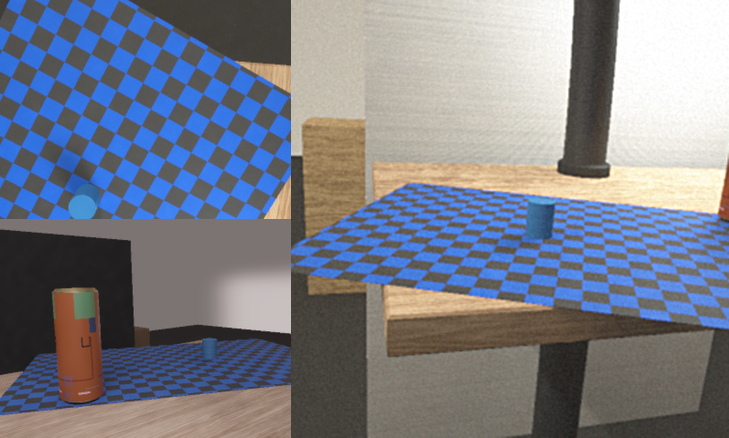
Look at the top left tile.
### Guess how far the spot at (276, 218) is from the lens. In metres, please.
0.426 metres

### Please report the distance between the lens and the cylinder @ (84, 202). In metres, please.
0.389 metres

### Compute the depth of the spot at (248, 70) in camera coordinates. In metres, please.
0.407 metres

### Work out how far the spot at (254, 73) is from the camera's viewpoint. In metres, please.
0.408 metres

